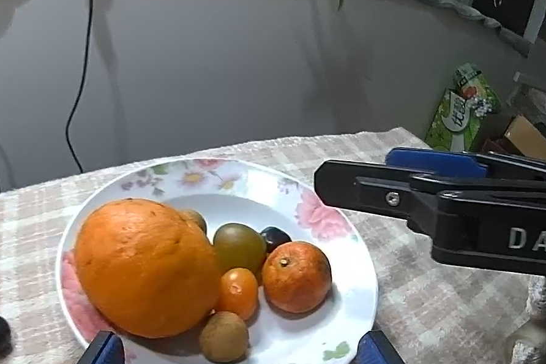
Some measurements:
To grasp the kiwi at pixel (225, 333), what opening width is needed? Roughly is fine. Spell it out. Two centimetres
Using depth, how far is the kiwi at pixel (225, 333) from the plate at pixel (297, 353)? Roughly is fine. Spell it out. Four centimetres
